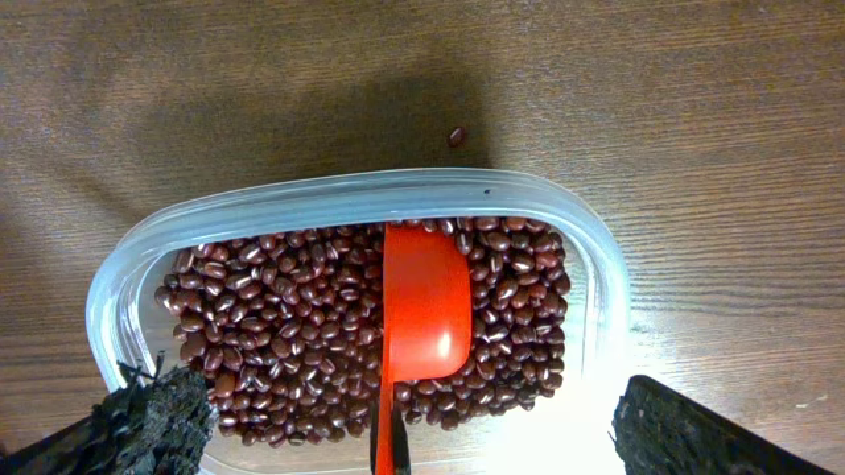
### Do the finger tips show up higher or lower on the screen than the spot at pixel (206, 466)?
higher

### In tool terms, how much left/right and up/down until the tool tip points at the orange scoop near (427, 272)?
0.3 cm right and 0.3 cm up

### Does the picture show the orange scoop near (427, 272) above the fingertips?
yes

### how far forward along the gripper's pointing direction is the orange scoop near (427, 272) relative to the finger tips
4.9 cm

